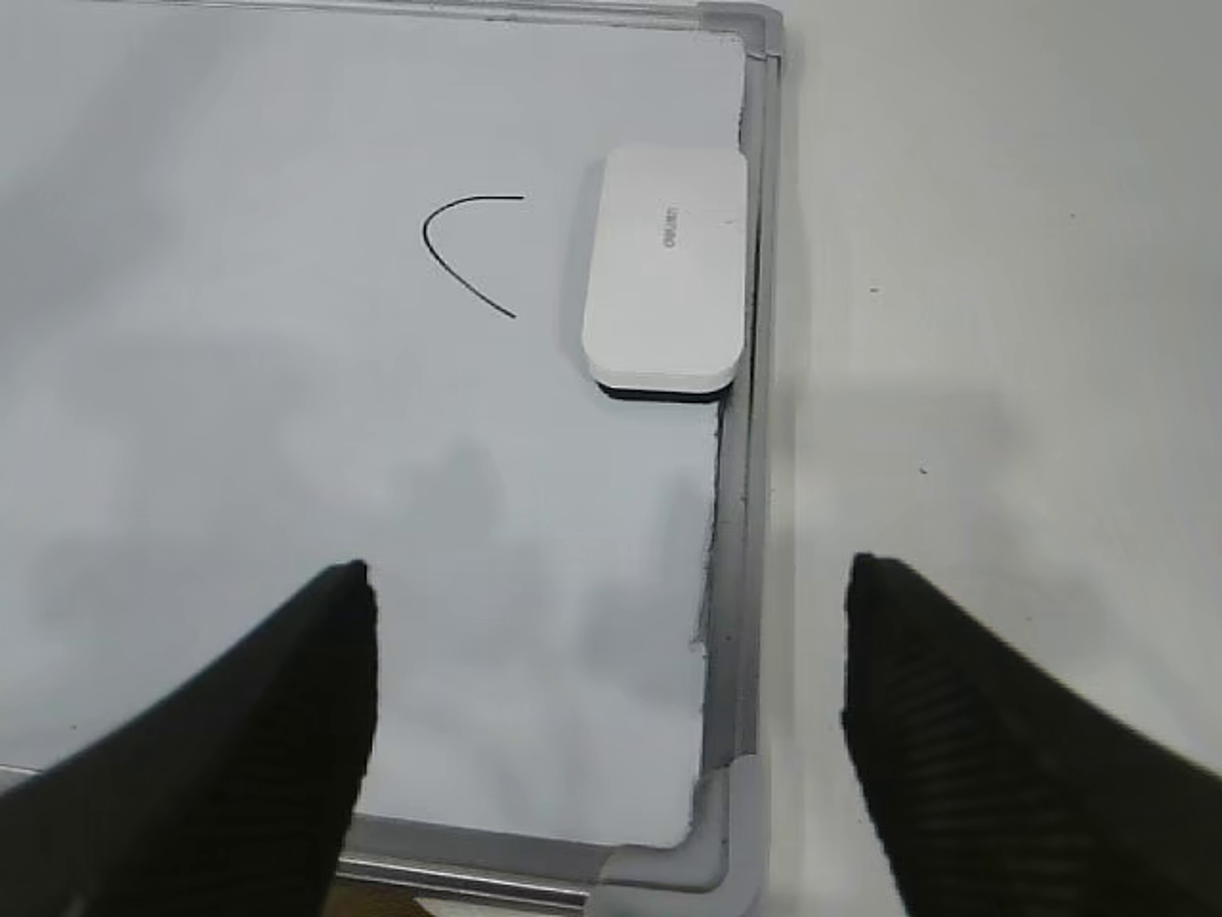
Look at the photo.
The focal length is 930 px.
Question: How wide is the white eraser @ <663, 329> from the gripper's point of view?
Answer: about 60 millimeters

Question: What's the camera's distance to the white eraser @ <663, 329>?
Answer: about 348 millimeters

